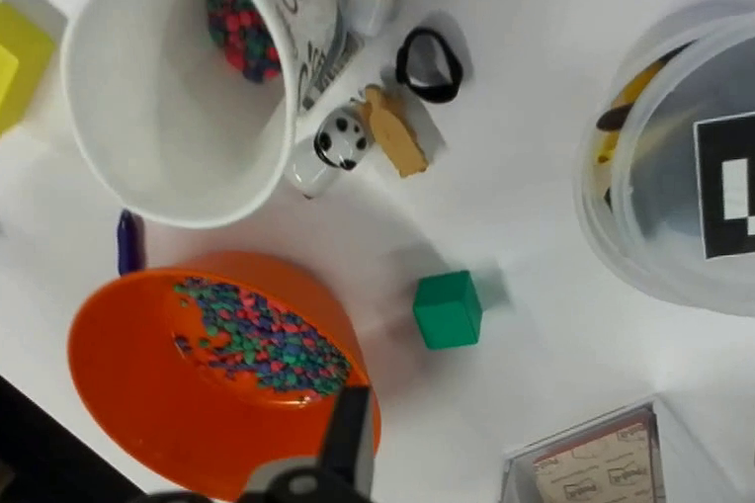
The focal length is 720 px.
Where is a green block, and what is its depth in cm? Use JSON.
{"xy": [449, 304], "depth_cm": 38.2}
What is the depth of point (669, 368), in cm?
42.4
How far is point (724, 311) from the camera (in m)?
0.31
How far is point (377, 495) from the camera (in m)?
0.55
